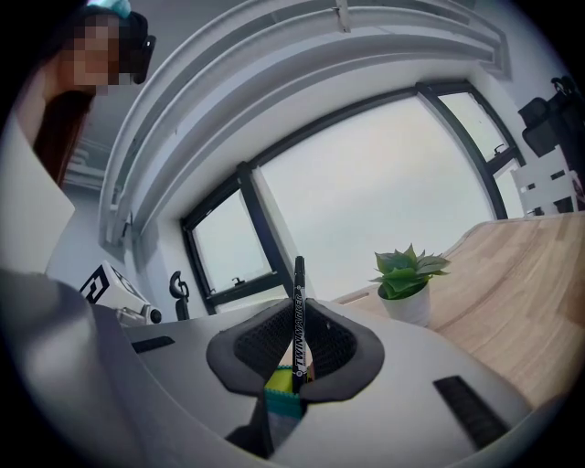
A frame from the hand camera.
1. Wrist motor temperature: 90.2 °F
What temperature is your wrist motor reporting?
90.2 °F
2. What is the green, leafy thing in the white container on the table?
A potted plant
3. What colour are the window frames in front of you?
The window frames are black.
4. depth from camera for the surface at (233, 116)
About 28.1 in from the camera.
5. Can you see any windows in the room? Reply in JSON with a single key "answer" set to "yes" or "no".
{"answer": "yes"}
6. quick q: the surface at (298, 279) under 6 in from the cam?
yes
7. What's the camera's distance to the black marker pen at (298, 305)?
The black marker pen at (298, 305) sits about 4.2 in away.
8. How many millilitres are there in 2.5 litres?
2500 millilitres
